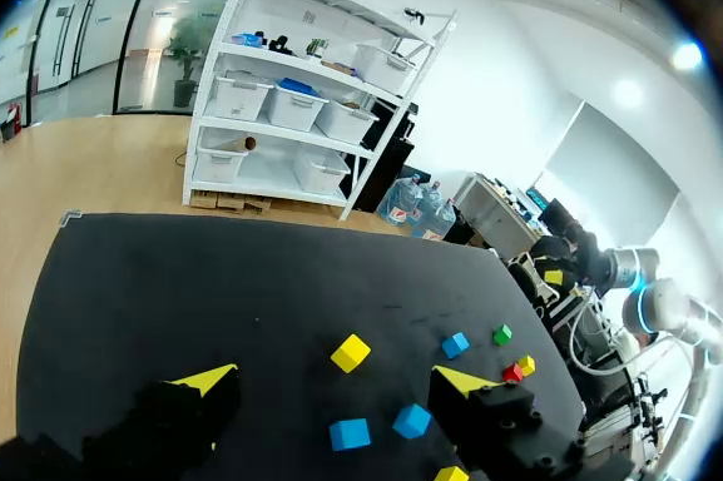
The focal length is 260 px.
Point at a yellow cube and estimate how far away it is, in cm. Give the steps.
Pixel: (353, 350)
Edge pixels: (338, 366), (362, 342)
Apparent size = sqrt((362 - 338)**2 + (366 - 342)**2) = 34 px
Real size ~ 4.1 cm
Depth = focal length * real size / apparent size = 260 * 4.1 / 34 = 31.4 cm
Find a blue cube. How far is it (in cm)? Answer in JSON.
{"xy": [412, 421], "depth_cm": 25.8}
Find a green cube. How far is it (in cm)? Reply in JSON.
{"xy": [501, 336], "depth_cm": 46.7}
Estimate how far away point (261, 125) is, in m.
1.168
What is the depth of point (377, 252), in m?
0.506
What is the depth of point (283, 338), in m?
0.304
